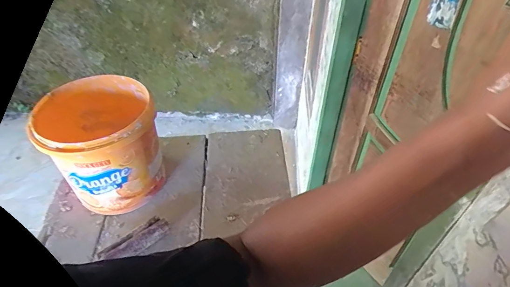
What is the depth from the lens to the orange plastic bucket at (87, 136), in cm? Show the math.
Edge pixels: (27, 136), (158, 136)
Real size across the view ≈ 19.9 cm
Apparent size = 158 - 27 = 131 px
Focal length ≈ 340 px
Distance = focal length · real size / apparent size = 340 · 19.9 / 131 = 51.6 cm
